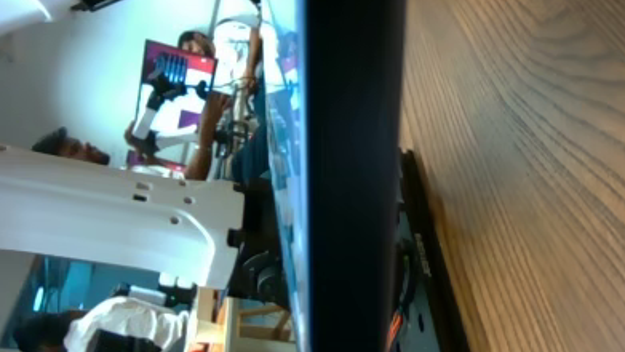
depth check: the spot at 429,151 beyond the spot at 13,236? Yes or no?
Yes
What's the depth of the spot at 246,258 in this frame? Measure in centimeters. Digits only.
35.4
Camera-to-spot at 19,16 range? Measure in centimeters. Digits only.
24.4
